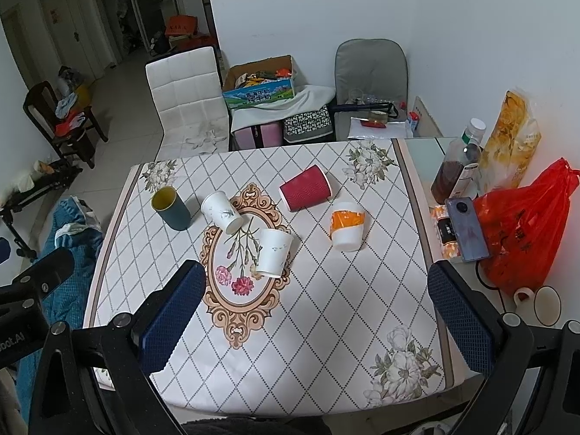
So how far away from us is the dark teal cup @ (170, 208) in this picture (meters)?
0.566 meters
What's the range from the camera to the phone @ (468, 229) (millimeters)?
542 millimeters
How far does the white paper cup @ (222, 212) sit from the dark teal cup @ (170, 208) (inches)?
5.1 inches
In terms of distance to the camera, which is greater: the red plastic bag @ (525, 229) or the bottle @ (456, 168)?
the bottle
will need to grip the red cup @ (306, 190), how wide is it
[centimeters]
11.3 centimeters
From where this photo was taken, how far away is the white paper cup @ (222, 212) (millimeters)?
610 millimeters
